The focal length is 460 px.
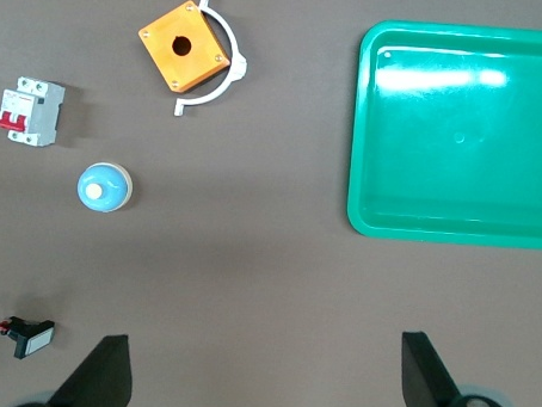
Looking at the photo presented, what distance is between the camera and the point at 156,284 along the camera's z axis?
635mm

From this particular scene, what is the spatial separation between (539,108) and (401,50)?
0.188m

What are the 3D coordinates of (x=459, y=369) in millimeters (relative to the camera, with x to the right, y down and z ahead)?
(255, 225, 625)

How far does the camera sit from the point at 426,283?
606 millimetres

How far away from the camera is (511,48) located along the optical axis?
53.2 centimetres

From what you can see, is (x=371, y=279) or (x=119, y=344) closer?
(x=119, y=344)

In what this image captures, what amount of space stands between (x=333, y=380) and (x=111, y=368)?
0.553 meters

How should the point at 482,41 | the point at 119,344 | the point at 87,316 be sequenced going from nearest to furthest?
the point at 119,344 < the point at 482,41 < the point at 87,316

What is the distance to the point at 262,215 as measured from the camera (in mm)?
606

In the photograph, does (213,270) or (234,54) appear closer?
(234,54)

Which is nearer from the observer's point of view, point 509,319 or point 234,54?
point 234,54

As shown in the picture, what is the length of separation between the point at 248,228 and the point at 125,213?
0.163m

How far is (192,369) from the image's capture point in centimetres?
65.3

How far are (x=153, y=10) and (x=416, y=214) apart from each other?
1.379 ft

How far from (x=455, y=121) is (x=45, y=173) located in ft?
1.748

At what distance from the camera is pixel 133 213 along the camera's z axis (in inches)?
24.36

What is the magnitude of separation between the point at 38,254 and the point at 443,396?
0.633 m

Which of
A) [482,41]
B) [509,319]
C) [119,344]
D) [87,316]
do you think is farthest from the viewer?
[87,316]

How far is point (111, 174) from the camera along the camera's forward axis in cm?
58.4

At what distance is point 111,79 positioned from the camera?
588 mm

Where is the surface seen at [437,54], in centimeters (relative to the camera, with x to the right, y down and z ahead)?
(20.6, -18.5, 55.1)

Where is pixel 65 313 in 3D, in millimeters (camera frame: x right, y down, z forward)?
(-279, 148, 652)

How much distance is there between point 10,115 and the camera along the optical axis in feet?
1.767
